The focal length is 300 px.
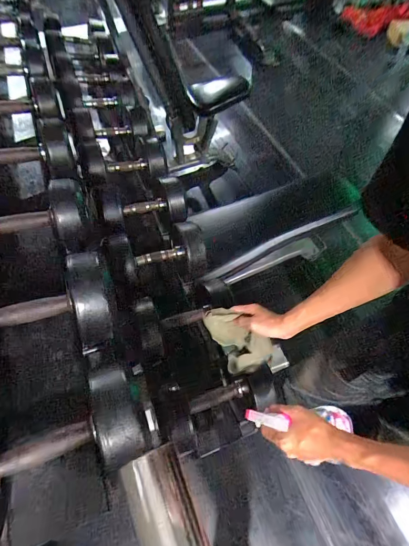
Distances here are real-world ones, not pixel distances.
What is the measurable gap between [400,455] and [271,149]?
209.5 centimetres

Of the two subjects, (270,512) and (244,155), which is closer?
(270,512)

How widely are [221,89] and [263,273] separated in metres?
1.269

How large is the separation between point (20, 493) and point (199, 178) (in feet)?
6.173

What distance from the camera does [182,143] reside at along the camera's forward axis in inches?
77.18

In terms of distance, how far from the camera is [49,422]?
0.442 meters

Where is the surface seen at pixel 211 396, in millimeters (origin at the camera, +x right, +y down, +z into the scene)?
(17, 290, 706)

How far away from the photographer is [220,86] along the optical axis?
193.7cm

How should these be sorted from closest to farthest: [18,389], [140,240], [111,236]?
[18,389], [111,236], [140,240]

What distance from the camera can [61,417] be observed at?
1.484 ft

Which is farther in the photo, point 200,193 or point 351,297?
point 200,193

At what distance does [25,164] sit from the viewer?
73.9 centimetres

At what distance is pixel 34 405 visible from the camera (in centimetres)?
46.0

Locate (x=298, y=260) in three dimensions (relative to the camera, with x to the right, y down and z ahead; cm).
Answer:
(50.9, -6.7, 163.3)

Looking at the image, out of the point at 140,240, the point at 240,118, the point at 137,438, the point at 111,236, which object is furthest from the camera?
the point at 240,118

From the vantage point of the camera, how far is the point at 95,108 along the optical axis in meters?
1.420

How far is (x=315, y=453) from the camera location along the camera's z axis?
1.519ft

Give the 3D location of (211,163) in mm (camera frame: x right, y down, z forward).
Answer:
(45, -753, 2079)

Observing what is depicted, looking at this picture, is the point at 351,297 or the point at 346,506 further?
the point at 346,506

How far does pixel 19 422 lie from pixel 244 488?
3.398ft

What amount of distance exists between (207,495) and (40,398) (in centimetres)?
94.7

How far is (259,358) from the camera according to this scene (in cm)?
63.1

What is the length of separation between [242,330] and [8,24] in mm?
1795
